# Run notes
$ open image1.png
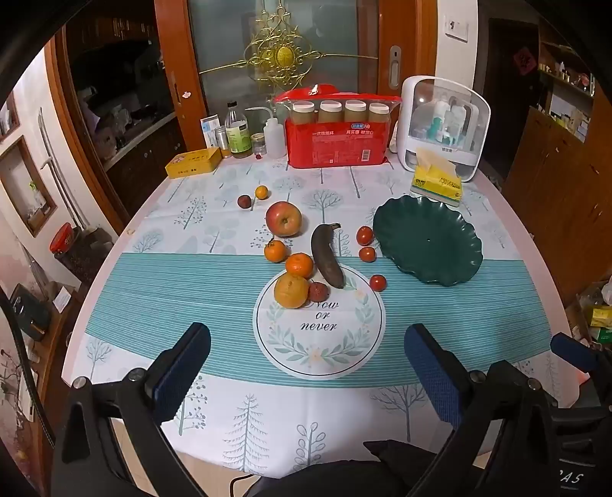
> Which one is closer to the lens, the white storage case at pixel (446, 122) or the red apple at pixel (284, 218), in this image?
red apple
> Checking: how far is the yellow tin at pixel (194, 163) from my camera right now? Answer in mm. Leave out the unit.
656
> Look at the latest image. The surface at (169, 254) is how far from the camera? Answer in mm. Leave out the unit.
458
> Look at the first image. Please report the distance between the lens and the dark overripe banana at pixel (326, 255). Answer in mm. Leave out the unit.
392
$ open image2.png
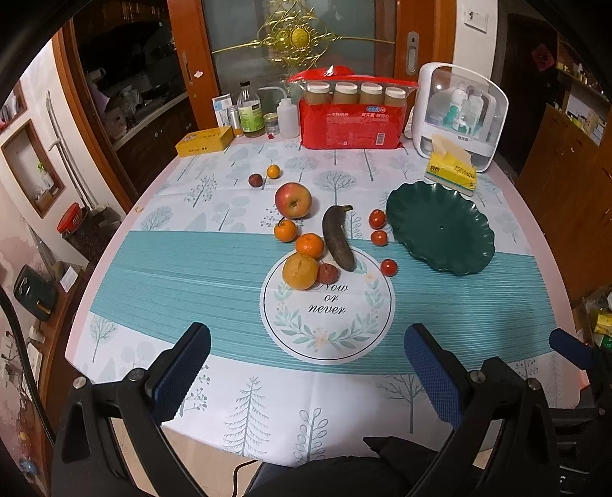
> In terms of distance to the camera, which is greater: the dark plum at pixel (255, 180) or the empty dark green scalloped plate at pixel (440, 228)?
dark plum
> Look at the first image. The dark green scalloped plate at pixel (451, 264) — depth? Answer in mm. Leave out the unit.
392
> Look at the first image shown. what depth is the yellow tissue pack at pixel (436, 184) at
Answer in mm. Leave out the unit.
500
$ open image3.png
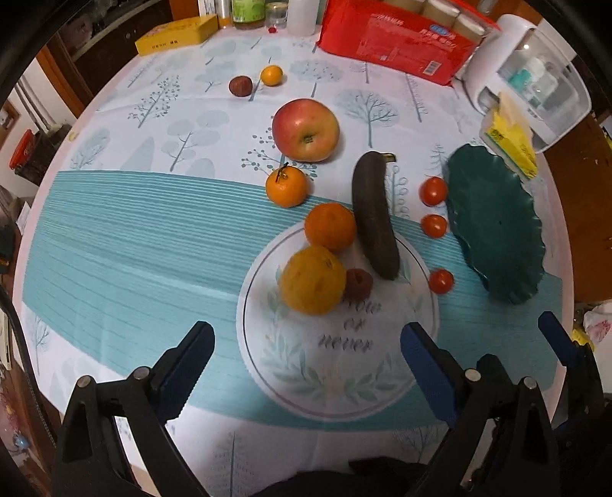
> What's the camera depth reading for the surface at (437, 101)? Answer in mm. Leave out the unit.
314
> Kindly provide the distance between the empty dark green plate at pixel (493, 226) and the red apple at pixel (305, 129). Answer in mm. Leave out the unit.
285
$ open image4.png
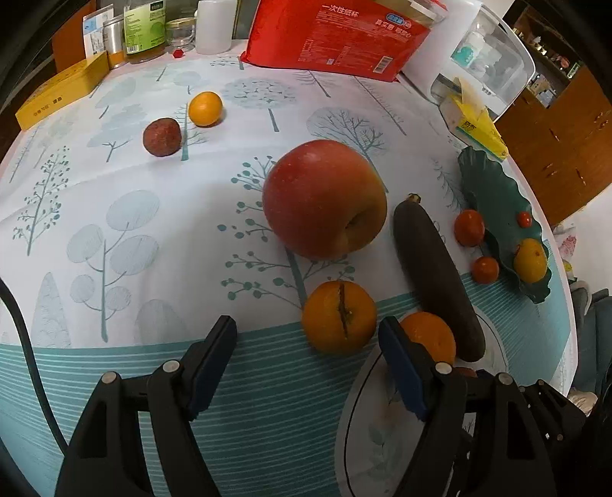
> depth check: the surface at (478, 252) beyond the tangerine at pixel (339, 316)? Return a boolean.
True
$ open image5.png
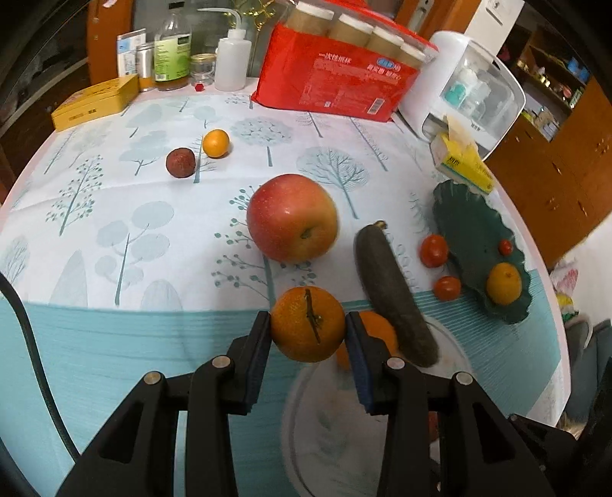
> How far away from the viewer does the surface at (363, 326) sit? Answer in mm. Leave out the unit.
100
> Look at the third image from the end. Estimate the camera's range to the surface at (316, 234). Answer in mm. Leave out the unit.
195
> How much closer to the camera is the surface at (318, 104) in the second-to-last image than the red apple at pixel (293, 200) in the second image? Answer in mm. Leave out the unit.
186
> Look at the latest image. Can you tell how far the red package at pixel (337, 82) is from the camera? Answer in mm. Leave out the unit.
300
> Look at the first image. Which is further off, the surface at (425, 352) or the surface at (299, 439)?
surface at (299, 439)
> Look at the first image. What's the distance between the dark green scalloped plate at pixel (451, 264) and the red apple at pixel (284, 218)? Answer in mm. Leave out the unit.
335
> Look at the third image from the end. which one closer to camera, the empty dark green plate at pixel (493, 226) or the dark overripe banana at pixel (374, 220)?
dark overripe banana
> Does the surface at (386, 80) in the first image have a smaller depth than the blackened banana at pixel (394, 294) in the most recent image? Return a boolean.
False
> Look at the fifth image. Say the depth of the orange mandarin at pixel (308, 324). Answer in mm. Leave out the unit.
99
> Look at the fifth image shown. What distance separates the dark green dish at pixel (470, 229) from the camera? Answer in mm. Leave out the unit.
298
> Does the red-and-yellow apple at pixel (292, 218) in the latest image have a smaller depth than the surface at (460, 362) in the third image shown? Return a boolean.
True
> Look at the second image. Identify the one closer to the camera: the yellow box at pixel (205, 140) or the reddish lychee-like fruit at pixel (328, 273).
reddish lychee-like fruit
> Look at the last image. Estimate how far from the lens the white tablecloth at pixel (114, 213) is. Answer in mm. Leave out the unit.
174
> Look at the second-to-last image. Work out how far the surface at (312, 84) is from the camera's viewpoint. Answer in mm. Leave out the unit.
249
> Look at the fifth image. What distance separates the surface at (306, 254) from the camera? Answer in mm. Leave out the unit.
175
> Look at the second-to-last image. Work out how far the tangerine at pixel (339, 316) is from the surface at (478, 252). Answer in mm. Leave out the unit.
201
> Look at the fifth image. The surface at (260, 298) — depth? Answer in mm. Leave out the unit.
177
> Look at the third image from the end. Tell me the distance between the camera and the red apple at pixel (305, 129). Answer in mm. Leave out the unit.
196
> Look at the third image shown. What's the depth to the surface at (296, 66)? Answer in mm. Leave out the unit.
291
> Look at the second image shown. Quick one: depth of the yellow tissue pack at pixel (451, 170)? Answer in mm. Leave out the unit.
462
